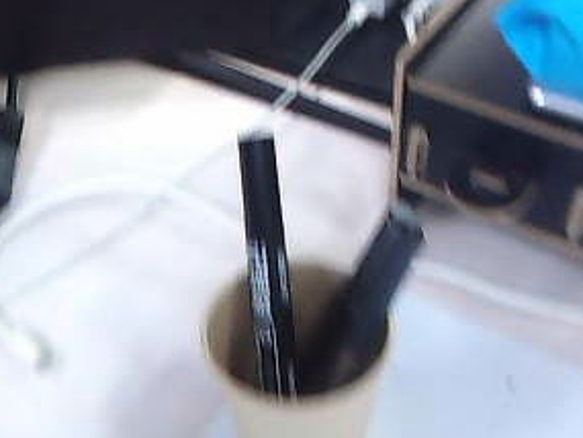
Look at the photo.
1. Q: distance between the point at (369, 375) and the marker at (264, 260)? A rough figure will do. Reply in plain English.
Straight line: 6cm.
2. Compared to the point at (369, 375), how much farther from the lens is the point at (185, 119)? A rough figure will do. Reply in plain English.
Around 25cm, I think.
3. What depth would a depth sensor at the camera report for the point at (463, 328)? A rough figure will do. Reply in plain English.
Approximately 48cm.
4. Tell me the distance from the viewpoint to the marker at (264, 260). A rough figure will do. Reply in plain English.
The camera is 37cm from the marker at (264, 260).
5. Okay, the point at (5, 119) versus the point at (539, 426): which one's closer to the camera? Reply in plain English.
That's the point at (539, 426).
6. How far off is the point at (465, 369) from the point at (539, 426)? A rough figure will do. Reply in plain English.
About 4cm, straight-line.
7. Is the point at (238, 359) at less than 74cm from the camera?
Yes
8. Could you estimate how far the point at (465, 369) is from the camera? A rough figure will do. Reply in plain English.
It's 46cm away.
